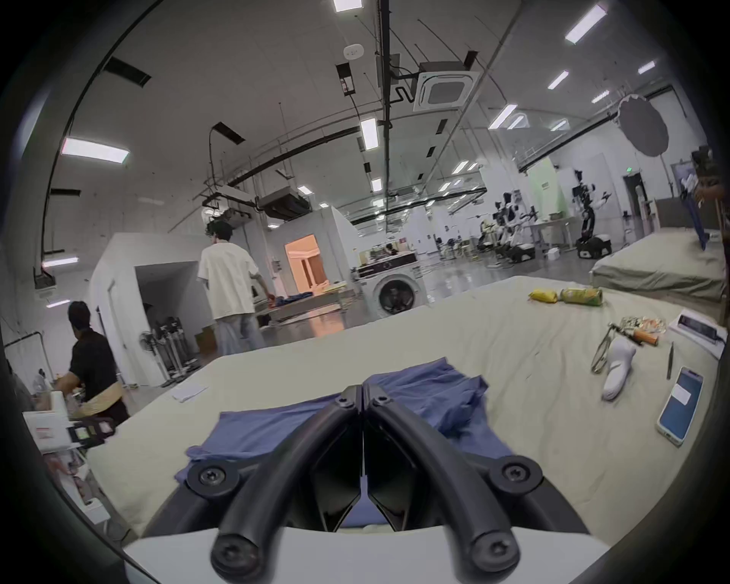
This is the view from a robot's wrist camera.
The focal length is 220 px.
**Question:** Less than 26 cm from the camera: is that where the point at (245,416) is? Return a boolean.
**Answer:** False

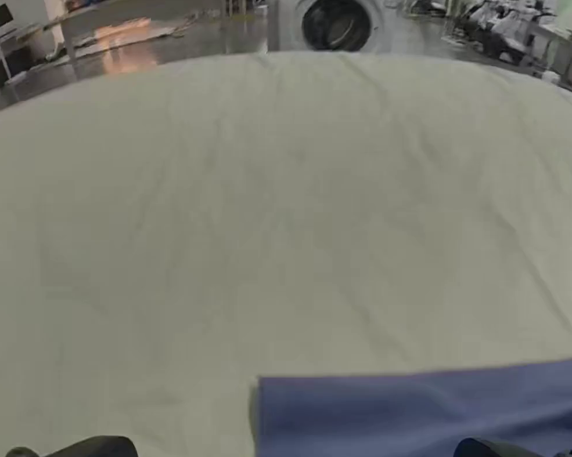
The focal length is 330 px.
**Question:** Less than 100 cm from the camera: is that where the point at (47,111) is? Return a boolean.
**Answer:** True

